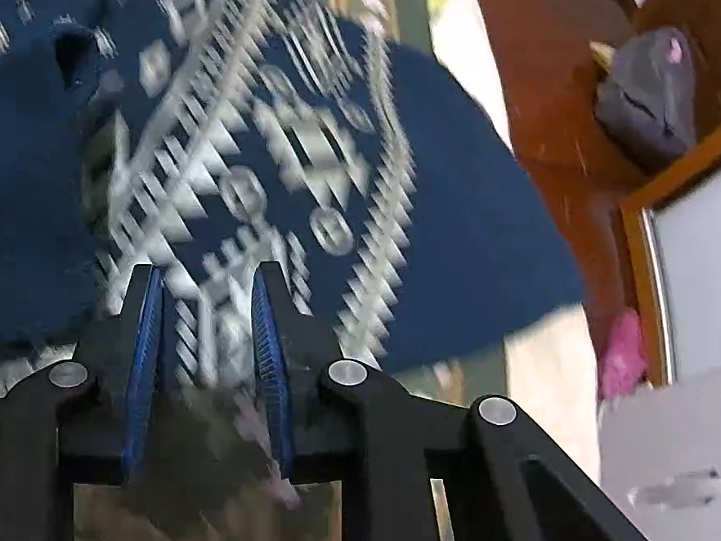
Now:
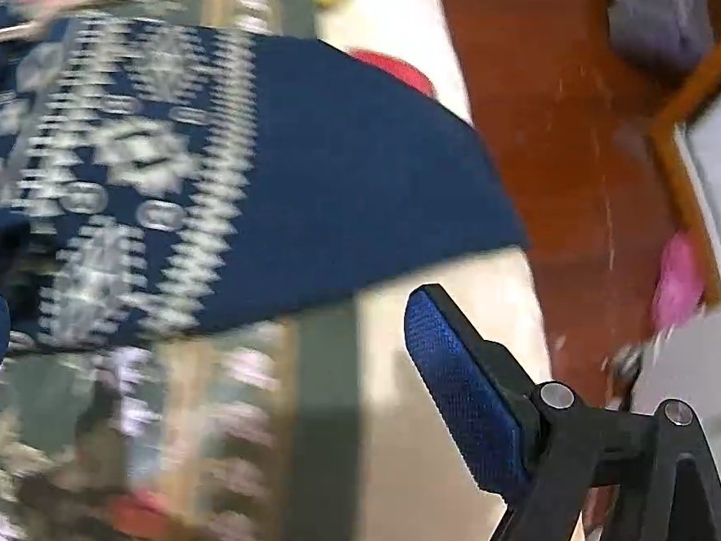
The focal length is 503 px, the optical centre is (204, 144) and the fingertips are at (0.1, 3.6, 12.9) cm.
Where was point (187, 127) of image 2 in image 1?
[348, 128]
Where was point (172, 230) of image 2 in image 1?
[349, 250]
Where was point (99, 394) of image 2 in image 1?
[246, 451]
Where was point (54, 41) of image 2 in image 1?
out of view
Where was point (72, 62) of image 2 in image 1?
[228, 18]
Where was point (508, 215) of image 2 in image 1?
[576, 276]
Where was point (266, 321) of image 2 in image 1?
[443, 364]
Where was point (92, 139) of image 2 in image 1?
[254, 118]
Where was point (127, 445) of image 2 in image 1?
[278, 513]
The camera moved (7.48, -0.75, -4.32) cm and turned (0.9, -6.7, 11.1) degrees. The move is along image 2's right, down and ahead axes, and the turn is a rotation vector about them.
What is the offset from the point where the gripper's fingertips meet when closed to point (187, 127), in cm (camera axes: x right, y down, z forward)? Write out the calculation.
In image 1: (348, 128)
Lens distortion: small
With the camera's turn undone = (348, 128) rotated by (-0.9, 6.7, -11.1) degrees = (408, 101)
Parallax in x = 408 - 187 = 221 px
Pixels from centre = 408 - 204 = 204 px
Depth = (focal length · move right - pixels from centre · move ahead) / parallax = (503 · 7.48 - 204 · (-4.32)) / 221 = (3762.44 - (-881.28)) / 221 = 4643.72 / 221 = 21.0 cm
Right of the camera = (x - centre x) · depth / focal length = (187 - 204) · 21.0 / 503 = -0.7 cm
Down from the camera = (y - centre y) · depth / focal length = (127 - 144) · 21.0 / 503 = -0.7 cm
Offset = (right, down, depth) - fingertips = (-0.7, -0.7, 21.0) - (0.1, 3.6, 12.9) = (-0.8, -4.3, 8.1) cm
Between the fingers? no
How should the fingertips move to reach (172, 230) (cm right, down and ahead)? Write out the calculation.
In image 1: (349, 250)
Lens distortion: small
With the camera's turn undone = (349, 250) rotated by (-0.9, 6.7, -11.1) degrees = (435, 226)
Parallax in x = 435 - 172 = 263 px
Pixels from centre = 435 - 204 = 231 px
Depth = (focal length · move right - pixels from centre · move ahead) / parallax = (503 · 7.48 - 231 · (-4.32)) / 263 = (3762.44 - (-997.92)) / 263 = 4760.36 / 263 = 18.1 cm
Right of the camera = (x - centre x) · depth / focal length = (172 - 204) · 18.1 / 503 = -1.2 cm
Down from the camera = (y - centre y) · depth / focal length = (230 - 144) · 18.1 / 503 = 3.1 cm
Offset = (right, down, depth) - fingertips = (-1.2, 3.1, 18.1) - (0.1, 3.6, 12.9) = (-1.3, -0.5, 5.2) cm
Between the fingers? no
